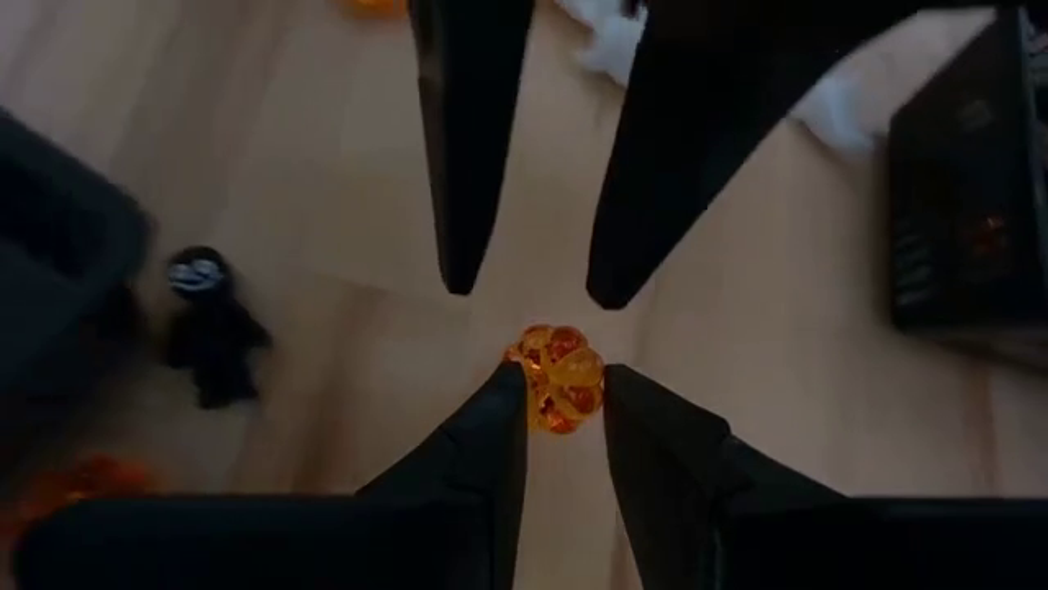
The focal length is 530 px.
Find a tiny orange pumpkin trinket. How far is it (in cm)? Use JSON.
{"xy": [554, 354], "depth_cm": 11.2}
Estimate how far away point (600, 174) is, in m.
0.16
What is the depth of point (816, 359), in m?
0.17
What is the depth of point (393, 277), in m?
0.14
